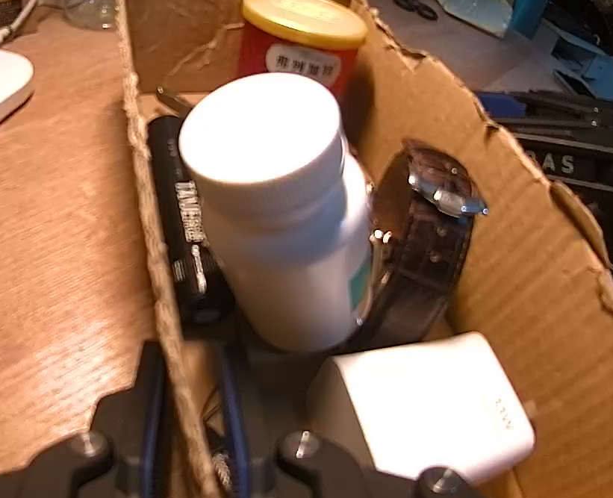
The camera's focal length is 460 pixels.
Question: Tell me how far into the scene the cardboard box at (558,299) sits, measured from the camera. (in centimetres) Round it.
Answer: 14

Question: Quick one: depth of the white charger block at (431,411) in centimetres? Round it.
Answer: 12

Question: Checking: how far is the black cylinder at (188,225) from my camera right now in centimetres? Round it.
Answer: 14

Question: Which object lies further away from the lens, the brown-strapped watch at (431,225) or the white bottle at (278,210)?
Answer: brown-strapped watch

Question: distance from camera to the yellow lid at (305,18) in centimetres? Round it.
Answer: 18

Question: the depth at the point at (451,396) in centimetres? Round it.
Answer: 12

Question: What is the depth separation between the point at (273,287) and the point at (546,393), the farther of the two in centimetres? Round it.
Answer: 3

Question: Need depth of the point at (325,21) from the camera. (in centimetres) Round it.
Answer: 18

